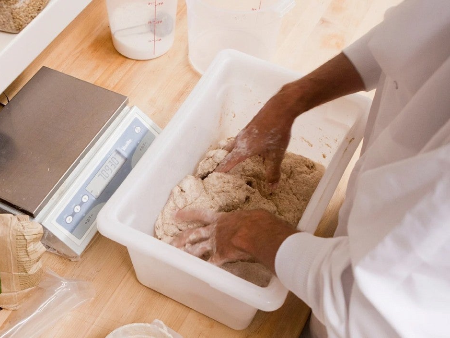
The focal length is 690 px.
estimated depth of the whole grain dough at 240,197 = 1.22m
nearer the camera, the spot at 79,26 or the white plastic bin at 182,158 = the white plastic bin at 182,158
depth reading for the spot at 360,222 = 0.84m
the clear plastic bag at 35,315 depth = 1.12m
